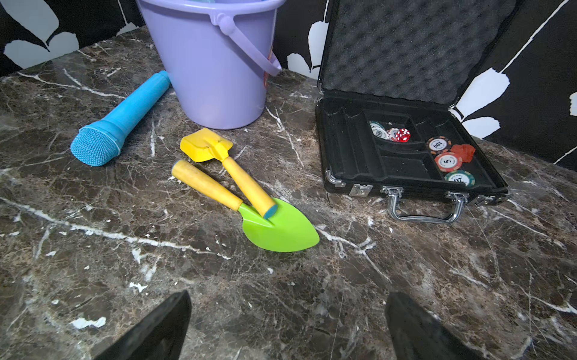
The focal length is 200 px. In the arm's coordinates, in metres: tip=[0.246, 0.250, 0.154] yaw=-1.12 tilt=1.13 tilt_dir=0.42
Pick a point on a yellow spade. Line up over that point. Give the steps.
Yellow spade: pixel (206, 146)
Spot straight below the gripper: (275, 331)
Gap right in the image ≈ -0.115 m
Gap up in the image ≈ 0.210 m
Image right, in the arm's axes = (cos(yaw), sin(yaw)) = (cos(-1.12), sin(-1.12)) = (0.436, -0.900)
Image up, in the arm's axes = (-sin(yaw), cos(yaw)) = (0.900, 0.436)
Move = gap right × image right + gap up × image up = -0.115 × (0.436, -0.900) + 0.210 × (0.900, 0.436) = (0.139, 0.195) m
New position = tip + move = (0.246, 0.250) + (0.139, 0.195) = (0.385, 0.445) m
Distance to move = √(0.139² + 0.195²) = 0.239 m
Lined up to begin with (within 0.02 m)? 0.239 ≥ 0.02, so no
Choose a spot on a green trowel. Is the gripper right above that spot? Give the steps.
Green trowel: pixel (278, 230)
Spot straight below the gripper: (275, 331)
Gap right in the image ≈ -0.001 m
Gap up in the image ≈ 0.103 m
Image right, in the arm's axes = (cos(yaw), sin(yaw)) = (cos(-1.12), sin(-1.12)) = (0.436, -0.900)
Image up, in the arm's axes = (-sin(yaw), cos(yaw)) = (0.900, 0.436)
Move = gap right × image right + gap up × image up = -0.001 × (0.436, -0.900) + 0.103 × (0.900, 0.436) = (0.092, 0.046) m
New position = tip + move = (0.246, 0.250) + (0.092, 0.046) = (0.338, 0.296) m
Distance to move = √(0.092² + 0.046²) = 0.103 m
Lined up (within 0.02 m)? 0.103 ≥ 0.02, so no
